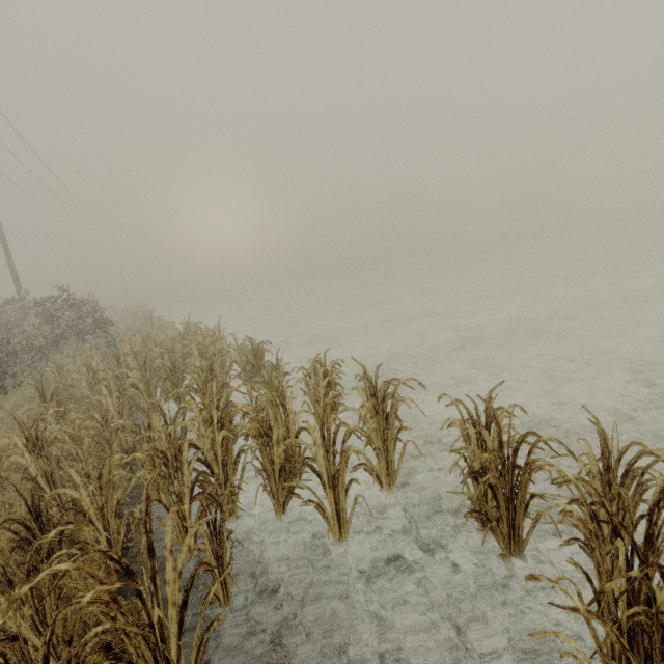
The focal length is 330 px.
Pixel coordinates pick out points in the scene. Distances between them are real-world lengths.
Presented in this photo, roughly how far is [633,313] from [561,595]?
11162 mm

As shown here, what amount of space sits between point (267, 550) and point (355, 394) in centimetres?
440

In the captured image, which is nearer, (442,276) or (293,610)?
(293,610)

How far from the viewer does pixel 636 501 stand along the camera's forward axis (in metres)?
2.75

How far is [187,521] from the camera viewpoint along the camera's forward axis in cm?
389

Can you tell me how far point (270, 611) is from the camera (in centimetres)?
324

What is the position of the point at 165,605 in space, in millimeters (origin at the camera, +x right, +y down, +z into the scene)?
(-1707, 2803, 3404)

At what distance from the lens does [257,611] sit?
3.25 m

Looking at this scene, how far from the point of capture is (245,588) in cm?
352

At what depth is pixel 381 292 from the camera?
990 inches

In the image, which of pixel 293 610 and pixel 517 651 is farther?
pixel 293 610

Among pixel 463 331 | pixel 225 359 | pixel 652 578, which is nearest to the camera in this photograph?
pixel 652 578

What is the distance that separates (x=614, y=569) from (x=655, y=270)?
20.5 metres

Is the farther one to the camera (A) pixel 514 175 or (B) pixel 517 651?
(A) pixel 514 175

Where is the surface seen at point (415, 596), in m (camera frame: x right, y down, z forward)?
(0.81, 2.55, 3.21)

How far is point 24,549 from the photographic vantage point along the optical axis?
3.23 meters

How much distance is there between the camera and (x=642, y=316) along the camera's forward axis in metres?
10.2

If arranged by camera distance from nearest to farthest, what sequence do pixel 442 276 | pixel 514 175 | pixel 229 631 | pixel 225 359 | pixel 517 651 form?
pixel 517 651, pixel 229 631, pixel 225 359, pixel 442 276, pixel 514 175

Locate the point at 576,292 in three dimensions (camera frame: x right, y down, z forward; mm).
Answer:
(10987, -1796, 14930)

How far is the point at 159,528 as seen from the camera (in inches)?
177

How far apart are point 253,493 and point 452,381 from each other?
5127 millimetres

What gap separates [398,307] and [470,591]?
15520 millimetres
